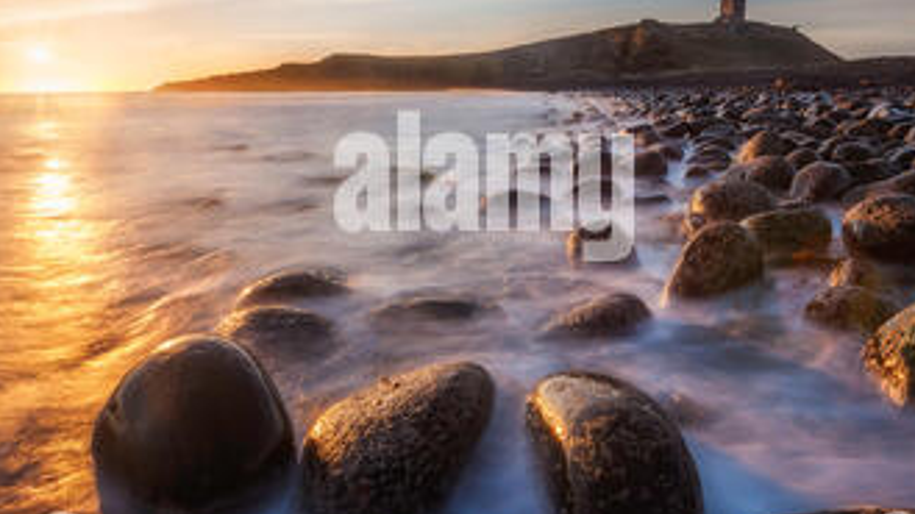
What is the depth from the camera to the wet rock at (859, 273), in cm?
237.7
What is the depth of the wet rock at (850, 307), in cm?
209.2
